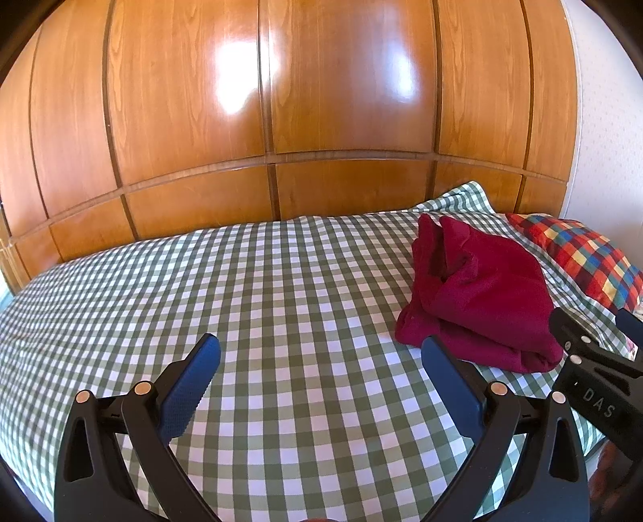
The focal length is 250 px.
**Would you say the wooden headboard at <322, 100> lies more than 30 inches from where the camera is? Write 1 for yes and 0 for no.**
0

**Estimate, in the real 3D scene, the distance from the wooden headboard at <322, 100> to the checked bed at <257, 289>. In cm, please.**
39.7

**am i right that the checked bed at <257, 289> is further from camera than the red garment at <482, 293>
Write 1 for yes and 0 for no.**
1

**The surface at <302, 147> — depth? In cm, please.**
47.7

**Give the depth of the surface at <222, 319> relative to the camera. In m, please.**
0.335

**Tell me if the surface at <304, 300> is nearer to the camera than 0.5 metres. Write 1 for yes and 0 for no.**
1

